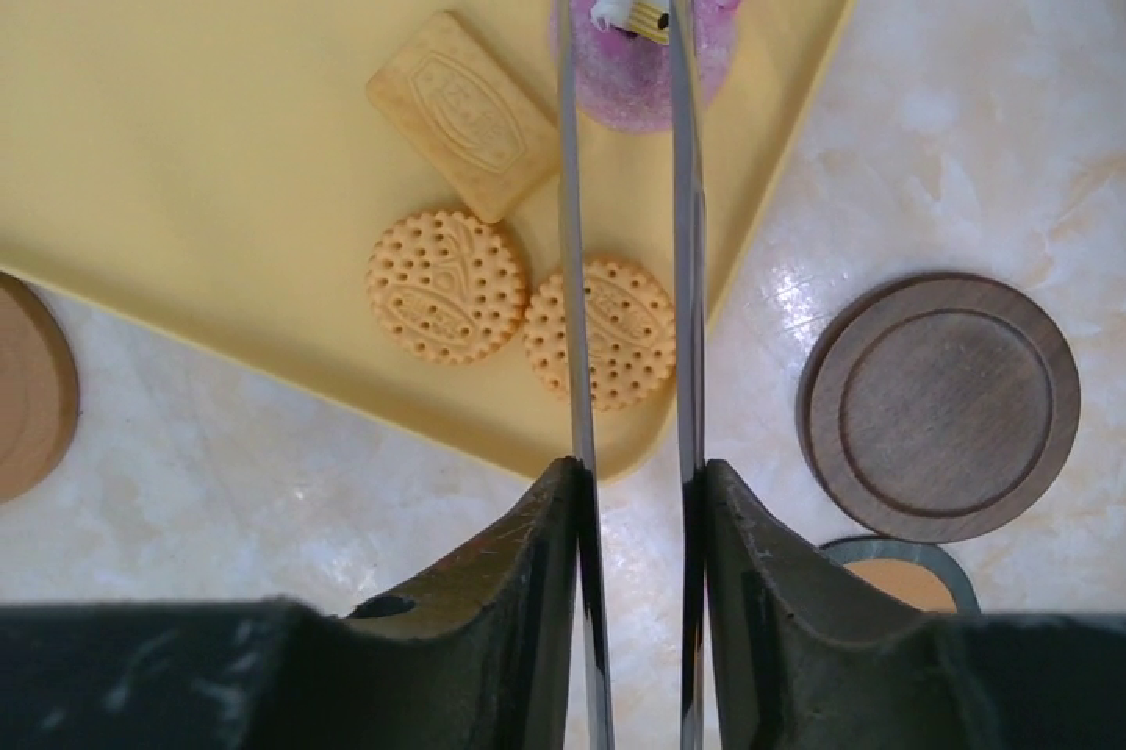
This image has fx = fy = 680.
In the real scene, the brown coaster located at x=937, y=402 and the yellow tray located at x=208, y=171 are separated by 24.2 centimeters, point to point.
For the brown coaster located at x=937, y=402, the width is 9.0 centimeters.
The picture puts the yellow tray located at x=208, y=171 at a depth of 20.9 centimeters.
